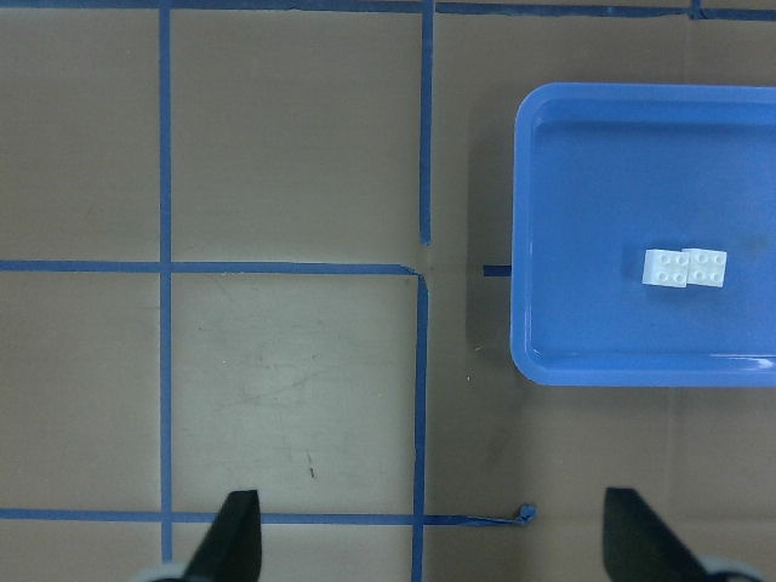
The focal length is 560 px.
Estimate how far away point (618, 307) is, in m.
0.526
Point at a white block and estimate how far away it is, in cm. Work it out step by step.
Location: (663, 266)
Endpoints: (644, 265), (687, 270)
Size in pixels = √((687 − 644)² + (270 − 265)²) = 43 px
Actual size ≈ 3.7 cm
Distance from the camera = focal length × actual size ÷ size in pixels = 560 × 3.7 ÷ 43 = 48.2 cm
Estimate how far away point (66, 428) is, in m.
0.528
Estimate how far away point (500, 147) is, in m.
0.518
